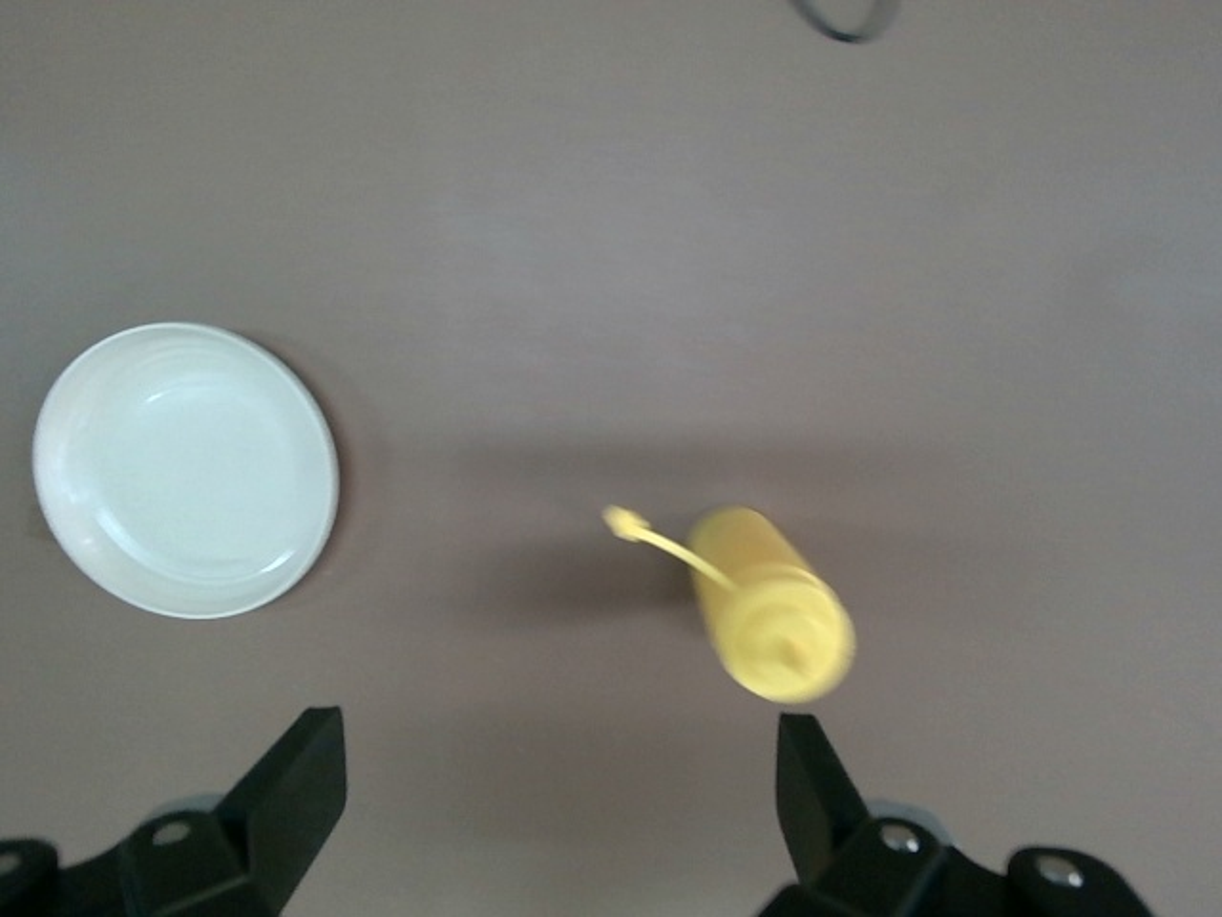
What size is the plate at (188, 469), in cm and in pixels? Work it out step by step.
True span: about 20.0 cm
Opposite edges: (35, 470), (337, 470)
Span in pixels = 337 - 35 = 302 px
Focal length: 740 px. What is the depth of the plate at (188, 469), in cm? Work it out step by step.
Distance from the camera = focal length * true span / span in pixels = 740 * 20.0 / 302 = 49.0 cm
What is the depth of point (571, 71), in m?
0.470
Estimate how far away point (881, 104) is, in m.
0.473
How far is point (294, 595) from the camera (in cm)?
52.4
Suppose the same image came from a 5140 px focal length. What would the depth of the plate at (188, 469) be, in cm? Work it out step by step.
Distance from the camera = focal length * true span / span in pixels = 5140 * 20.0 / 302 = 340.4 cm
